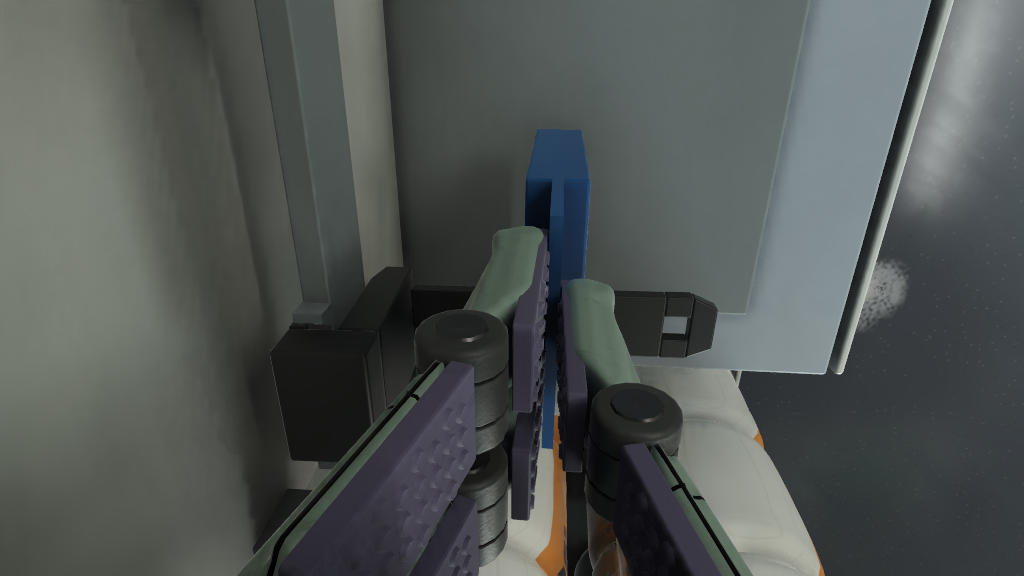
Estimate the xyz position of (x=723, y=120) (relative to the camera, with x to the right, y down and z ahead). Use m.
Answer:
(0.094, -0.075, 0.258)

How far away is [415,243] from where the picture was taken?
0.29 meters

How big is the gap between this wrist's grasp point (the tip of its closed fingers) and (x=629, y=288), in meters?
0.17

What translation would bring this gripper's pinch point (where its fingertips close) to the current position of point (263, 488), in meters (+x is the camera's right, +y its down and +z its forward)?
(-0.077, 0.042, 0.026)

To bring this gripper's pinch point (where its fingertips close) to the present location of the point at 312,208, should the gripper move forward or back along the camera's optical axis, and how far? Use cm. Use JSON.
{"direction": "back", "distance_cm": 2.1}

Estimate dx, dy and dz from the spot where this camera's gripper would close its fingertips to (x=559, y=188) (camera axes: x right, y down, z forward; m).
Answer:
(0.003, -0.038, 0.018)

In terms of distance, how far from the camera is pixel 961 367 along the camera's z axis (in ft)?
3.92

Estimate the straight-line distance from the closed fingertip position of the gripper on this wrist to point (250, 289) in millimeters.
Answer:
78

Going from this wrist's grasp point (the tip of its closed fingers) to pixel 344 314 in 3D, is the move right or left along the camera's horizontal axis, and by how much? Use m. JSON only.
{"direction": "left", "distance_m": 0.046}

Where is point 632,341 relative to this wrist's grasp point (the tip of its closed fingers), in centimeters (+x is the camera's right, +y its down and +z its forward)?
(2.3, 0.2, 2.2)

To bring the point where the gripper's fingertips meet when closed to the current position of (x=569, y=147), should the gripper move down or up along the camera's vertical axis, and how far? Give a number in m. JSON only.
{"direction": "up", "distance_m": 0.060}

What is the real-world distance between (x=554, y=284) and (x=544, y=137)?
0.307ft

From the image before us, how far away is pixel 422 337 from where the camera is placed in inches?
3.49

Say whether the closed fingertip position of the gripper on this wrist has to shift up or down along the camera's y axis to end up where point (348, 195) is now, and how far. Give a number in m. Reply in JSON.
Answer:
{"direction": "up", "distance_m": 0.033}

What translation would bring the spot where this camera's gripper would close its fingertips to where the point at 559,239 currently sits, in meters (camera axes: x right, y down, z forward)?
(0.002, -0.024, 0.000)

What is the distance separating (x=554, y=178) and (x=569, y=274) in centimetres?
2.9

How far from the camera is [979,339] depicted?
116.5cm

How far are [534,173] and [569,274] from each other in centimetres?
3.1

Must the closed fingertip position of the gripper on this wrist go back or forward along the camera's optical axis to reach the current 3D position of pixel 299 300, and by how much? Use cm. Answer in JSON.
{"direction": "forward", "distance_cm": 4.5}

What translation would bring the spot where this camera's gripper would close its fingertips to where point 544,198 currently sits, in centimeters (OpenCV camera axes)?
(0.0, -3.8, 2.9)
